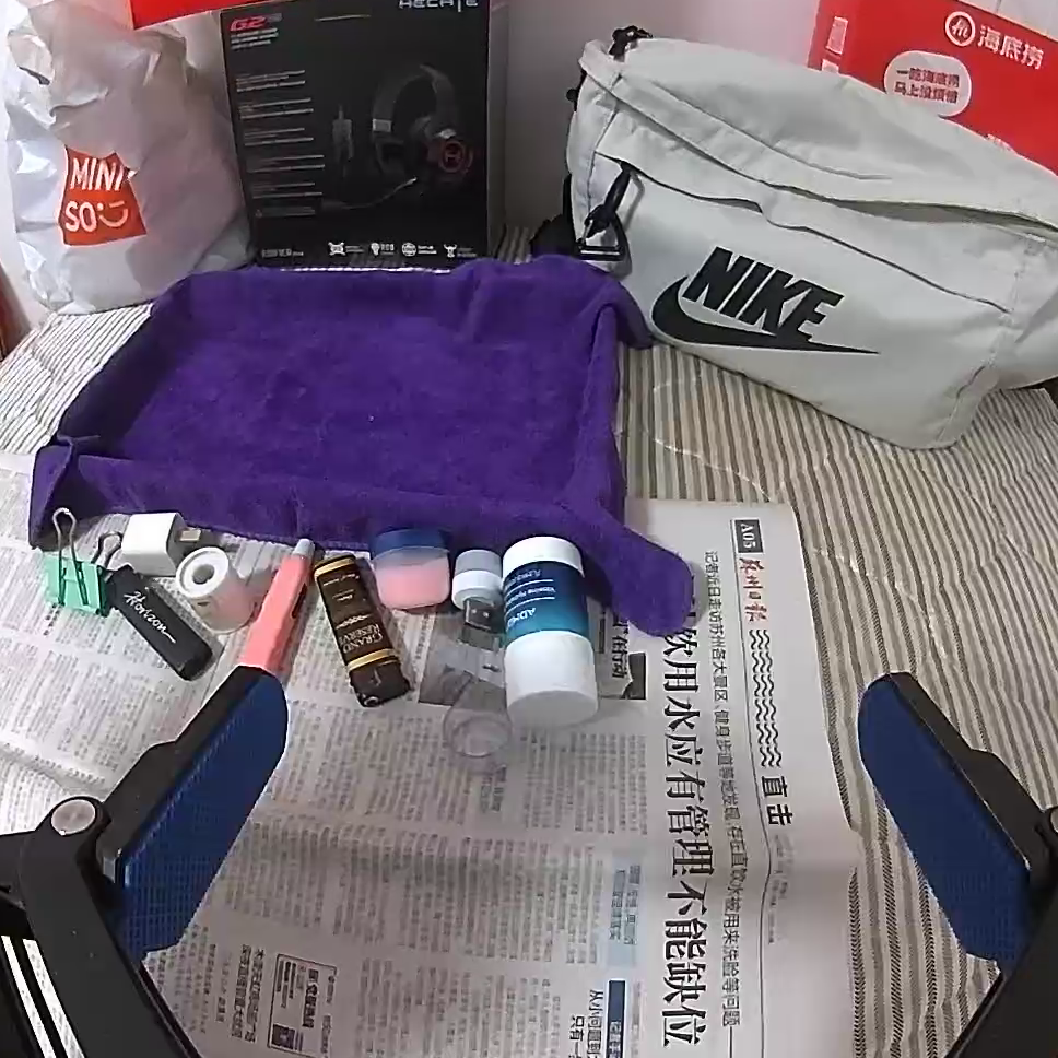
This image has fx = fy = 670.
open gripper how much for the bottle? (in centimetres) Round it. 4 cm
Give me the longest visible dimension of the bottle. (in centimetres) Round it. 8 cm
